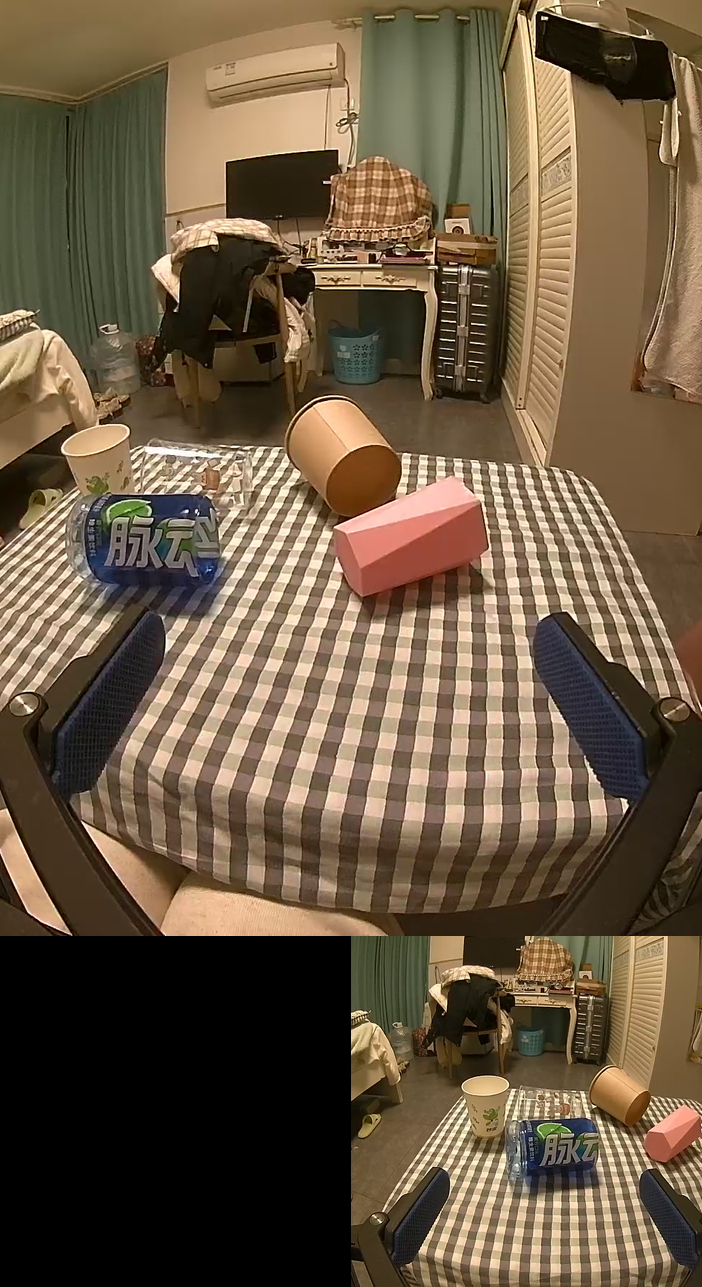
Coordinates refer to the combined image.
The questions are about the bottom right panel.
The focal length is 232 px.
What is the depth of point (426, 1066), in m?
2.158
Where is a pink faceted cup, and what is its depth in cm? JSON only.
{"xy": [673, 1138], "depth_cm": 28.7}
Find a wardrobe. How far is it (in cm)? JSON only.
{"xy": [647, 978], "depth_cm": 130.4}
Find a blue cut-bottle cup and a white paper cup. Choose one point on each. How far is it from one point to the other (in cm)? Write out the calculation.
Blue cut-bottle cup: at (553, 1148), depth ≈ 25.8 cm
White paper cup: at (486, 1106), depth ≈ 32.0 cm
Difference in the image plane ≈ 10.2 cm
Depth difference = 32.0 − 25.8 = 6.2 cm
Total distance = √(difference in the image plane² + depth difference²) = √(10.2² + 6.2²) = 11.9 cm
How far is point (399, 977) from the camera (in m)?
2.430
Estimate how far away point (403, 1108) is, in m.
1.400
